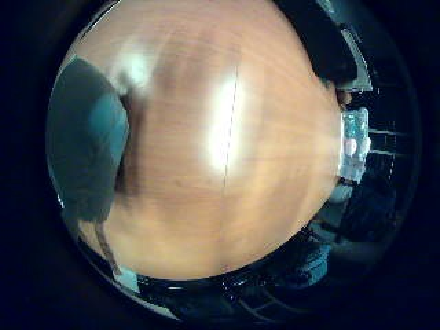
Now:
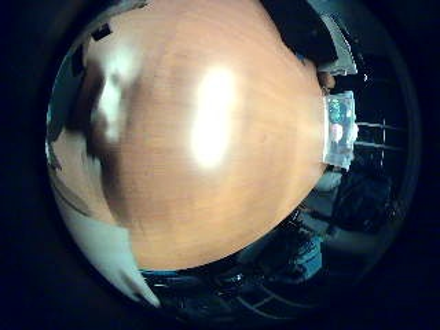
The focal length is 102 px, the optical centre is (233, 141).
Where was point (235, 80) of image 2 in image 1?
[284, 127]
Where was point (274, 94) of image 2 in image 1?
[307, 130]
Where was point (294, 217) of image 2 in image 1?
[305, 227]
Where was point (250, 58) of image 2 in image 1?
[293, 100]
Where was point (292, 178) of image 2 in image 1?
[311, 194]
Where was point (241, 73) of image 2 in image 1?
[287, 119]
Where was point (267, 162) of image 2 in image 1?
[296, 187]
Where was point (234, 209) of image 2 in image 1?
[270, 224]
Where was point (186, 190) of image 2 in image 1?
[244, 217]
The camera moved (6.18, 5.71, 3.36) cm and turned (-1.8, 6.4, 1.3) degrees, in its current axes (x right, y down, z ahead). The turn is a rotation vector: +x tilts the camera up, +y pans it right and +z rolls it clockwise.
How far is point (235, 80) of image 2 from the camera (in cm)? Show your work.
In image 1: (284, 127)
Lens distortion: too large to triangulate
Depth by eye: about 13.3 cm
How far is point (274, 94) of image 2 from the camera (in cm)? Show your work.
In image 1: (307, 130)
Lens distortion: too large to triangulate
Depth by eye: about 18.1 cm
